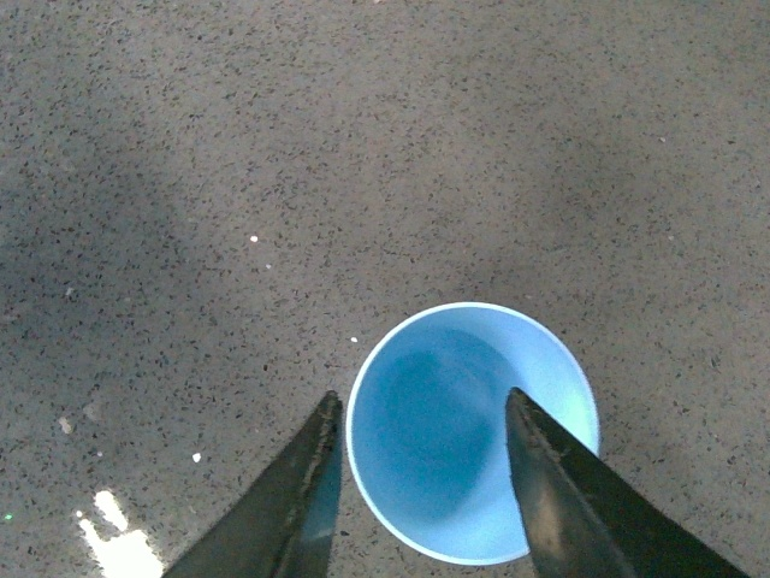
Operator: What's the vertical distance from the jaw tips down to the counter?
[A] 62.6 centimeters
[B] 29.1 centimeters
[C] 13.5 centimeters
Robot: C
